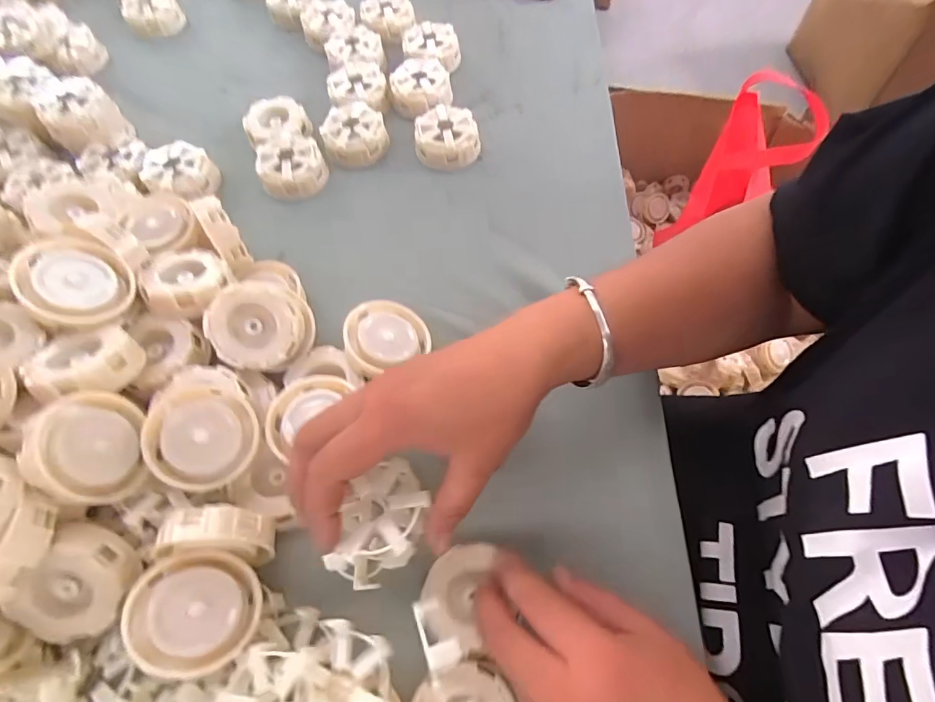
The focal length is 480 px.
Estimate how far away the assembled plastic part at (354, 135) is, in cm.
47.8
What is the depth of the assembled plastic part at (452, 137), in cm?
47.5
